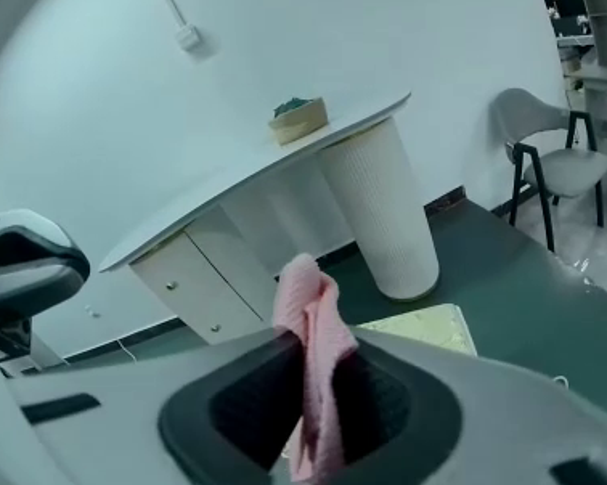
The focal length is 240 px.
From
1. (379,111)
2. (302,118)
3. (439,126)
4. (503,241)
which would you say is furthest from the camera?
(439,126)

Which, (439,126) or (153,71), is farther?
(439,126)

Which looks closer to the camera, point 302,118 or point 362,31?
point 302,118

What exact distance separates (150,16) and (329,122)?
99.1 centimetres

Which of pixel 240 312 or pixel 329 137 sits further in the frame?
pixel 240 312

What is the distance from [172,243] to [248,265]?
0.30 metres

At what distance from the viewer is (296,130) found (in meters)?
0.68

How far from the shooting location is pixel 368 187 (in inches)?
27.12

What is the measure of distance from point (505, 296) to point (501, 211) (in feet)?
2.84

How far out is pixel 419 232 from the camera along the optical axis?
0.80 m

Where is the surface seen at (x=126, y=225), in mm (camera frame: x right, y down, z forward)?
(-1005, -66, 1207)

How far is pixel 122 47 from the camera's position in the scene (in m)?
0.75

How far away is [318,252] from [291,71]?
3.062ft

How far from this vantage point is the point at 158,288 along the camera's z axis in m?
0.74

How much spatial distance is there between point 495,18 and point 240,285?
178.3 cm

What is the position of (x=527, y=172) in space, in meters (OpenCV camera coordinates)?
(1.081, -0.298, 0.868)

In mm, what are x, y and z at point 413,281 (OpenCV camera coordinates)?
(424, 161, 894)

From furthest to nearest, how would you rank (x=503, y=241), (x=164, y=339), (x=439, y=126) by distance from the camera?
(x=164, y=339), (x=439, y=126), (x=503, y=241)

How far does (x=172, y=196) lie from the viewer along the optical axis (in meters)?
1.14

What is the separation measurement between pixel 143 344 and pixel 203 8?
2.17m

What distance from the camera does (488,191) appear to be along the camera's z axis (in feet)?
4.00

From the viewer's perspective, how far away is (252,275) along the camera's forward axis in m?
0.92

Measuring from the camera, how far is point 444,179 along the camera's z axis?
3.816 ft
